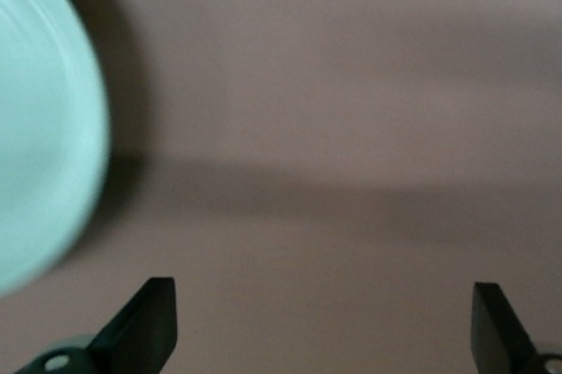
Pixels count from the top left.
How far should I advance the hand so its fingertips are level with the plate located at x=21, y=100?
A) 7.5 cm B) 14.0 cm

A

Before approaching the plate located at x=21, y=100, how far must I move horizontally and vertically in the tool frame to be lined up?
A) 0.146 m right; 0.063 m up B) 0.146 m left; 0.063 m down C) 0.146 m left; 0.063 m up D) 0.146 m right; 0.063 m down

C

